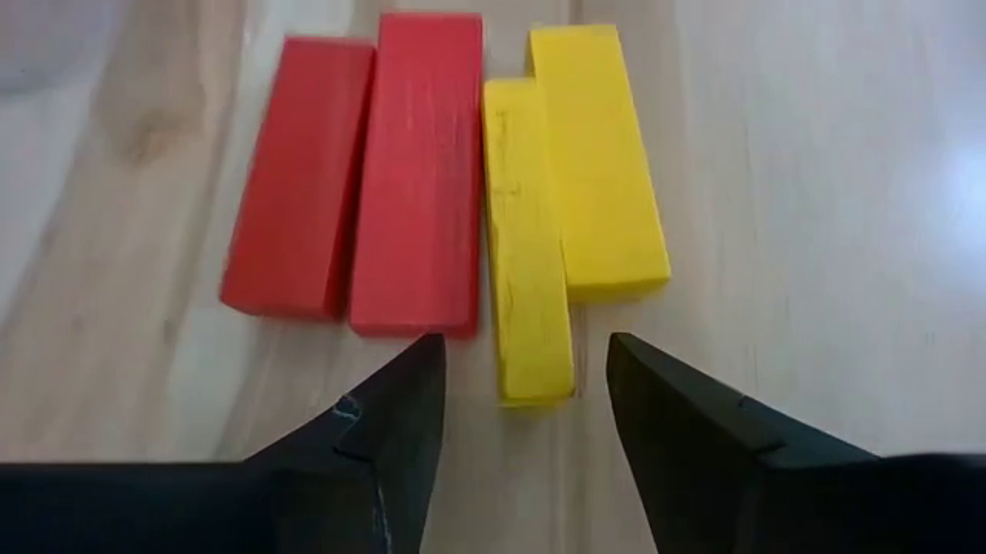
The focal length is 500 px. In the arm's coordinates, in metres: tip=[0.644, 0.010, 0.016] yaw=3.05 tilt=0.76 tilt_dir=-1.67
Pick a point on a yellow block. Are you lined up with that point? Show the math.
Yellow block: pixel (618, 266)
Spot straight below the gripper: (539, 357)
Gap right in the picture ≈ 0.019 m
Gap up in the picture ≈ 0.022 m
Picture right, in the arm's axes = (cos(yaw), sin(yaw)) = (cos(3.05), sin(3.05)) = (-0.996, 0.091)
Picture up, in the arm's axes = (-sin(yaw), cos(yaw)) = (-0.091, -0.996)
Move = gap right · picture right + gap up · picture up = 0.019 · (-0.996, 0.091) + 0.022 · (-0.091, -0.996) = (-0.021, -0.020) m
Goal = tip + move = (0.644, 0.010) + (-0.021, -0.020) = (0.623, -0.010) m
Distance to move = √((-0.021)² + (-0.020)²) = 0.029 m
Lined up (within 0.02 m)? 0.029 ≥ 0.02, so no
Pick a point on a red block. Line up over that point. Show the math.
Red block: pixel (285, 279)
Spot straight below the gripper: (539, 357)
Gap right in the picture ≈ -0.058 m
Gap up in the picture ≈ 0.019 m
Picture right, in the arm's axes = (cos(yaw), sin(yaw)) = (cos(3.05), sin(3.05)) = (-0.996, 0.091)
Picture up, in the arm's axes = (-sin(yaw), cos(yaw)) = (-0.091, -0.996)
Move = gap right · picture right + gap up · picture up = -0.058 · (-0.996, 0.091) + 0.019 · (-0.091, -0.996) = (0.056, -0.024) m
Goal = tip + move = (0.644, 0.010) + (0.056, -0.024) = (0.700, -0.014) m
Distance to move = √(0.056² + (-0.024)²) = 0.061 m
Lined up before the move (within 0.02 m)? 0.061 ≥ 0.02, so no
